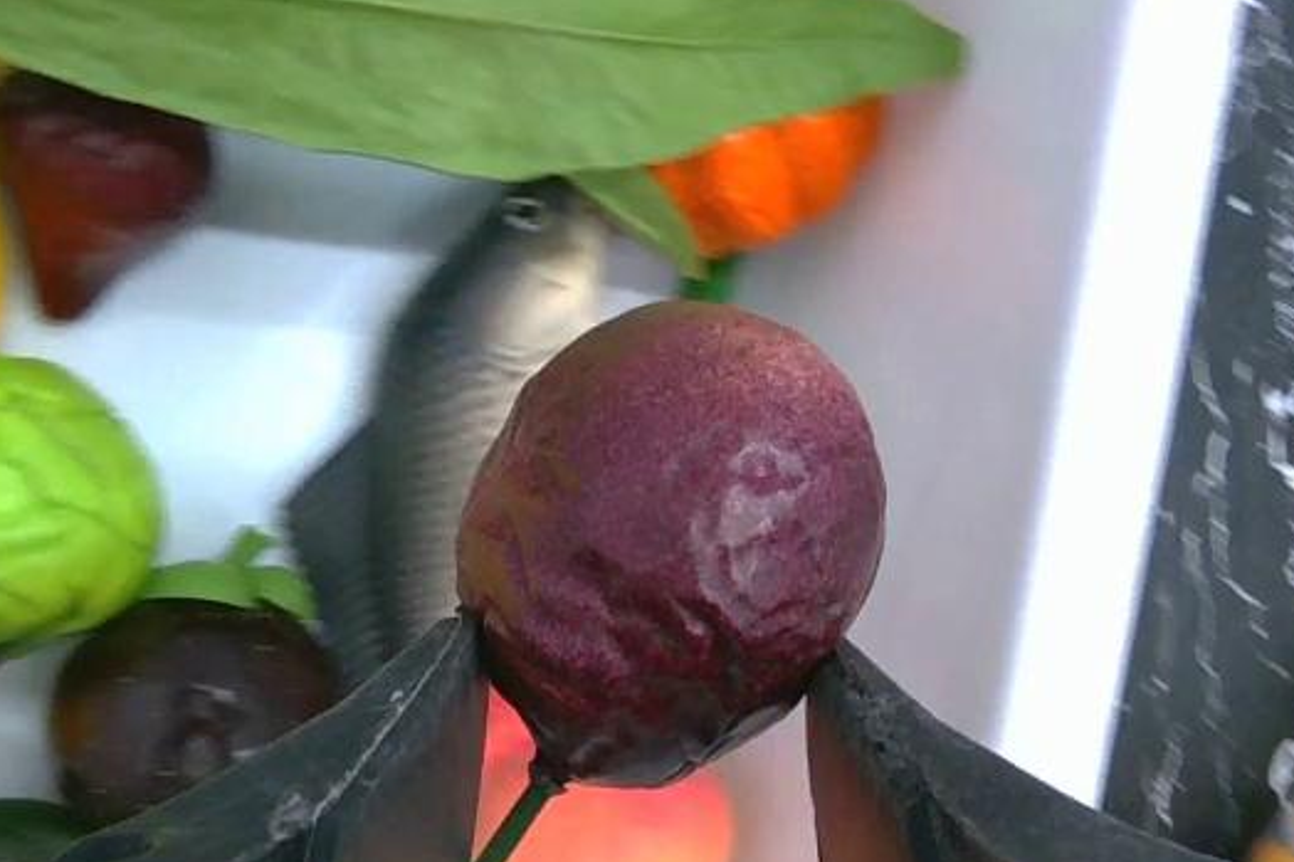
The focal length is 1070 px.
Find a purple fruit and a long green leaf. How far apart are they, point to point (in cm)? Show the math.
Purple fruit: pixel (675, 500), depth ≈ 12.0 cm
Long green leaf: pixel (480, 43), depth ≈ 22.8 cm
Gap in the image plane ≈ 10.7 cm
Depth gap = 22.8 - 12.0 = 10.8 cm
Distance = √(gap in the image plane² + depth gap²) = √(10.7² + 10.8²) = 15.2 cm
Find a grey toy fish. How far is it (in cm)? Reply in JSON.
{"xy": [507, 302], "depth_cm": 26.3}
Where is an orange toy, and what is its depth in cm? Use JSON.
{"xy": [761, 181], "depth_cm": 25.3}
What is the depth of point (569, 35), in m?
0.231
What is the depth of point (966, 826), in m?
0.078
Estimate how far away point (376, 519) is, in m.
0.272
